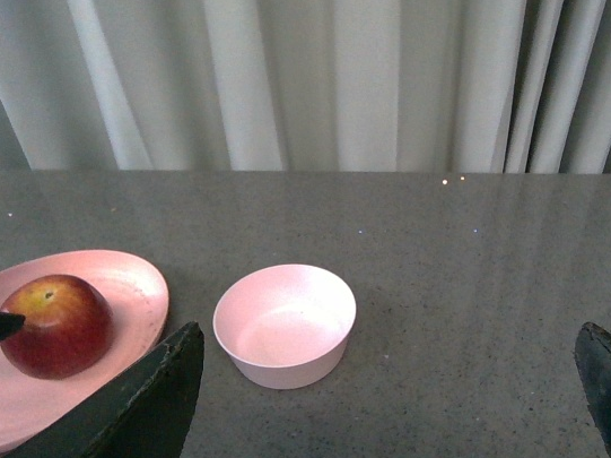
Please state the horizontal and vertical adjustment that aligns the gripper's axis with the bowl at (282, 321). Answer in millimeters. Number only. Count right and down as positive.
[-76, 220]
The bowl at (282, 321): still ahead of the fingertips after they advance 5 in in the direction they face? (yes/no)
yes
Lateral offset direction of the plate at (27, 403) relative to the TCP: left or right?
left
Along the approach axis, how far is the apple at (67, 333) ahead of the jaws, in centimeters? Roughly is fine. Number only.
19
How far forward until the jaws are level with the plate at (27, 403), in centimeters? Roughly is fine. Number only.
16
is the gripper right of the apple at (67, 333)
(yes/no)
yes
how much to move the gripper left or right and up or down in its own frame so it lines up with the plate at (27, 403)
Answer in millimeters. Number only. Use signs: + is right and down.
[-267, 223]
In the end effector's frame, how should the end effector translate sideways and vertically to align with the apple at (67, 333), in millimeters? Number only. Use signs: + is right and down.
[-238, 178]
